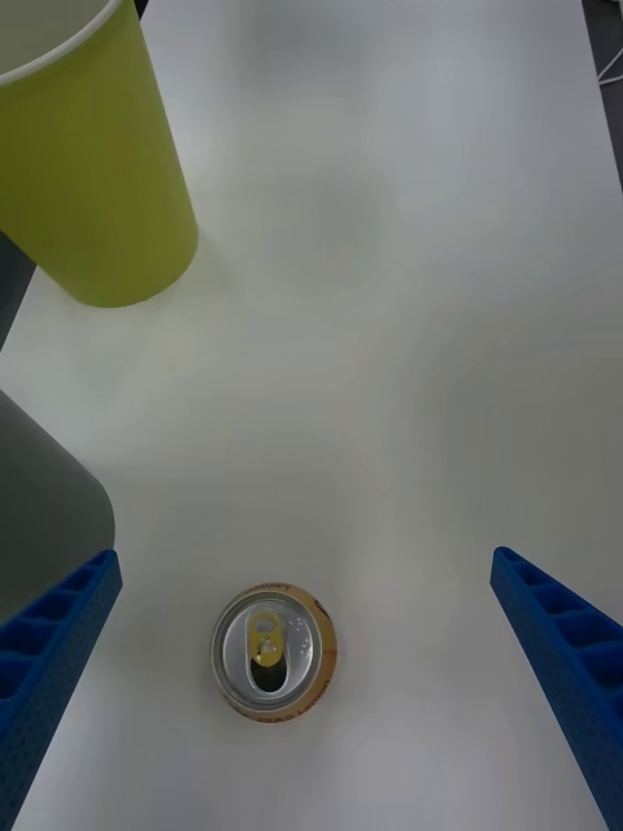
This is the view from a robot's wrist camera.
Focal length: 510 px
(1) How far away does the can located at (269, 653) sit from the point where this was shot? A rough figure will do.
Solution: Measured from the camera, the can located at (269, 653) is 245 millimeters away.
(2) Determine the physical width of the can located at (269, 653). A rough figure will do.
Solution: The estimated width of the can located at (269, 653) is 61 millimeters.
